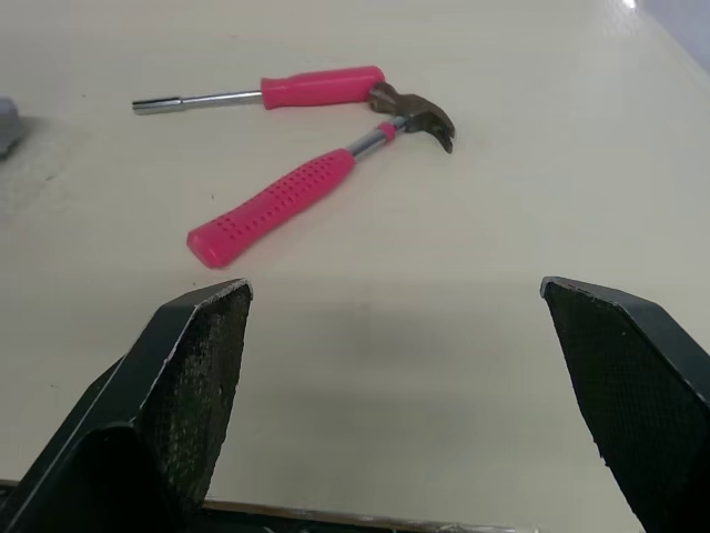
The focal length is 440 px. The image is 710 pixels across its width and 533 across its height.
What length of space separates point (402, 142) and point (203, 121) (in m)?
0.13

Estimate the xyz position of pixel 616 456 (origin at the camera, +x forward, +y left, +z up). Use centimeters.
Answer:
(7.3, -4.5, -3.2)

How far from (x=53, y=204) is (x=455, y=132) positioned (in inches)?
9.08

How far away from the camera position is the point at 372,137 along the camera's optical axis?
0.846 feet

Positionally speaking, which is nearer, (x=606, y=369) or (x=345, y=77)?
(x=606, y=369)

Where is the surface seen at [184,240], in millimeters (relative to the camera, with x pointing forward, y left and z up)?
(212, 82, 14)

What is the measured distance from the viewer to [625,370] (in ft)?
0.23

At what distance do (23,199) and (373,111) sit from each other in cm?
21.1

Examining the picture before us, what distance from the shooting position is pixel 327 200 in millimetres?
234

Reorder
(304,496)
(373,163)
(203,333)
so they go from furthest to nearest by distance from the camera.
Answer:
(373,163), (304,496), (203,333)

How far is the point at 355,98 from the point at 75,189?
0.595 ft

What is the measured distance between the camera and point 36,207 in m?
0.23

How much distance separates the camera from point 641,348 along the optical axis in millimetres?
67

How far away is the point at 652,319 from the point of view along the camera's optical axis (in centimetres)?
7.0

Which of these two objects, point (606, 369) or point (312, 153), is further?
point (312, 153)

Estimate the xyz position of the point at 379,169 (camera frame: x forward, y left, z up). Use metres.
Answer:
(0.249, -0.015, 0.057)

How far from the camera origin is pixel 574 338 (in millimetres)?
88

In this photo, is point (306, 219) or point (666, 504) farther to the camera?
point (306, 219)

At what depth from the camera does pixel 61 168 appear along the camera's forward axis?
0.820 feet

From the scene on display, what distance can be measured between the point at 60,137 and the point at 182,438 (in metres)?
0.28

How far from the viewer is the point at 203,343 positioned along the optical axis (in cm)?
7.3

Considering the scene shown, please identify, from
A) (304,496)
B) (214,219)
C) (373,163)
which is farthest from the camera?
(373,163)

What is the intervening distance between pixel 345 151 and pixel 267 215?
0.212 ft
